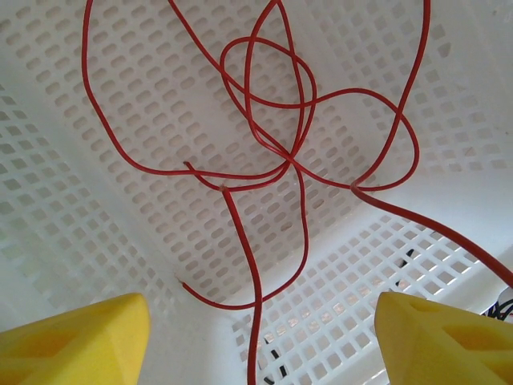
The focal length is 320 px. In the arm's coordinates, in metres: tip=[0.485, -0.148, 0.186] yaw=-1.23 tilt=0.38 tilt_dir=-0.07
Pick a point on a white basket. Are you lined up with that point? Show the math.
White basket: at (94, 228)
Spot straight below the gripper: (231, 217)
Offset right in the picture ≈ -0.089 m
Offset up in the picture ≈ 0.003 m
Picture right, in the arm's axes = (cos(yaw), sin(yaw)) = (cos(-1.23), sin(-1.23)) = (0.334, -0.942)
Picture up, in the arm's axes = (-sin(yaw), cos(yaw)) = (0.942, 0.334)
Move = offset right × picture right + offset up × picture up = -0.089 × (0.334, -0.942) + 0.003 × (0.942, 0.334) = (-0.027, 0.085) m
Goal = tip + move = (0.485, -0.148) + (-0.027, 0.085) = (0.458, -0.063) m
Length of the move = √((-0.027)² + 0.085²) = 0.089 m
Lined up (within 0.02 m)? 0.089 ≥ 0.02, so no
